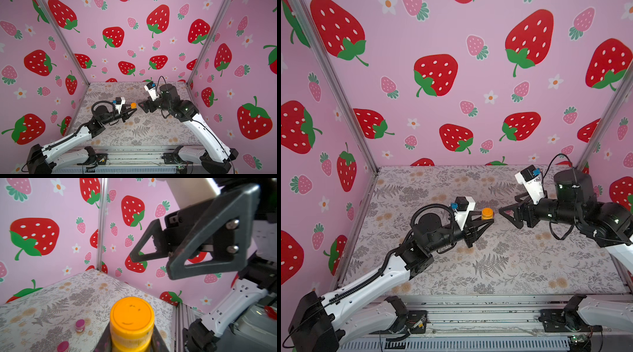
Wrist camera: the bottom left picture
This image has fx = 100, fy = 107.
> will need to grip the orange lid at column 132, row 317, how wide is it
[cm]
3.0 centimetres
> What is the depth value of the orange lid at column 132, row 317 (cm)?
6.6 centimetres
